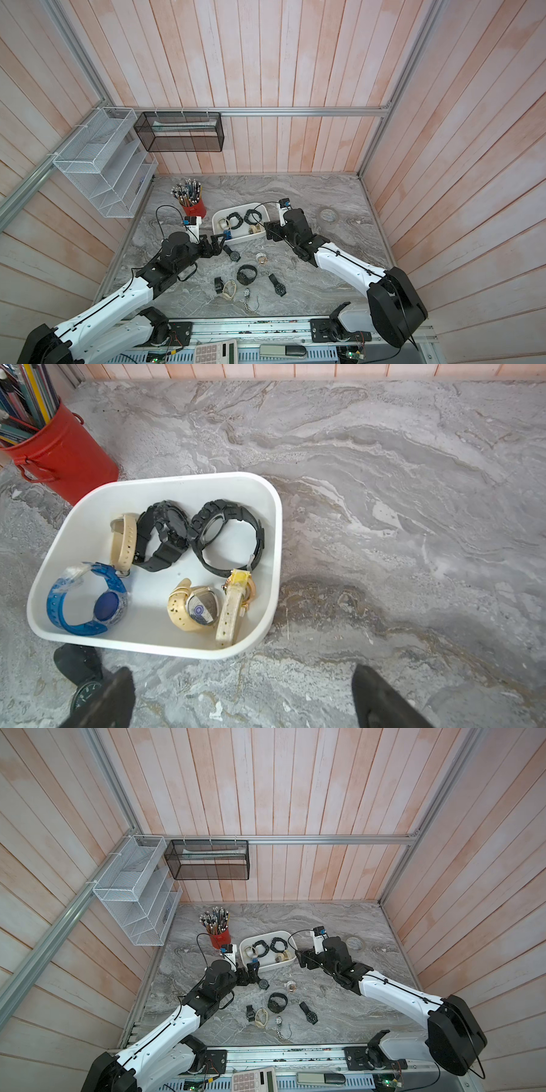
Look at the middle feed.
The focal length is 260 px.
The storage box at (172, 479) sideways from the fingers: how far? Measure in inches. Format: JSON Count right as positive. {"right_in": -3.4}
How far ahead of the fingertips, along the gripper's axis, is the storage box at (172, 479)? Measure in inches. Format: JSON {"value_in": 8.8}
